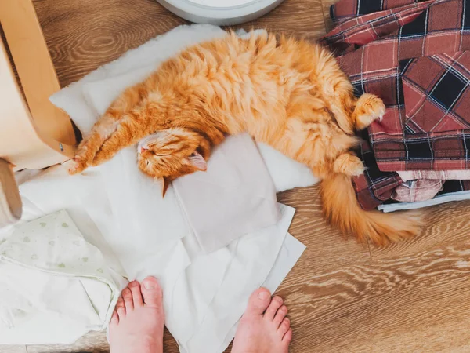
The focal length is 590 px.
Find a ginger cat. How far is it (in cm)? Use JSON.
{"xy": [254, 106], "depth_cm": 97.6}
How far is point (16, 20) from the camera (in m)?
0.928
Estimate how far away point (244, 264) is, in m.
1.036
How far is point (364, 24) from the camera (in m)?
1.014
